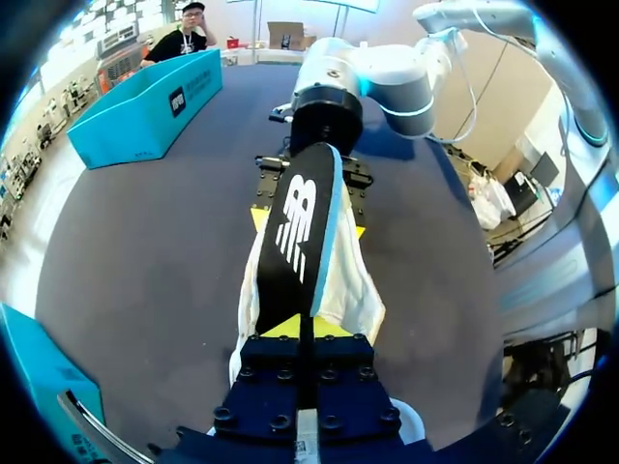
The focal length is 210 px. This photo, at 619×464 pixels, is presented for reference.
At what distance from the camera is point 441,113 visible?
5.093ft

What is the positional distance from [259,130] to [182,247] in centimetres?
26.5

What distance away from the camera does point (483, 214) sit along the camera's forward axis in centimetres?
131.6

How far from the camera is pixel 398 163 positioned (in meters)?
0.354

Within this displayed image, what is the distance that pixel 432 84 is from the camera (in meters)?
0.234

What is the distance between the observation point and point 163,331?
6.77 inches

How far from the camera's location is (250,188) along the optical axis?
0.279m

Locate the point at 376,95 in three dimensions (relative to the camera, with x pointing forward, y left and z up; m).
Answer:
(0.254, -0.109, 0.225)

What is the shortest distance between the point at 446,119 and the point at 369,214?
231.8 cm

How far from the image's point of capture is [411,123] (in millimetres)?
270

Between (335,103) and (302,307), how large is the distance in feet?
0.518

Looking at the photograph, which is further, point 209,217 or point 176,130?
point 176,130

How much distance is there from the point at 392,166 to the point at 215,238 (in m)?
0.323

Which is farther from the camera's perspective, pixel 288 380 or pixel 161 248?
pixel 161 248

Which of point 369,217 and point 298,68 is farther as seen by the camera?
point 298,68

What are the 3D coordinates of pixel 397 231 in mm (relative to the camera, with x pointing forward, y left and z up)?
(274, -128, 8)

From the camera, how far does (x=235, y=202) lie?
264mm
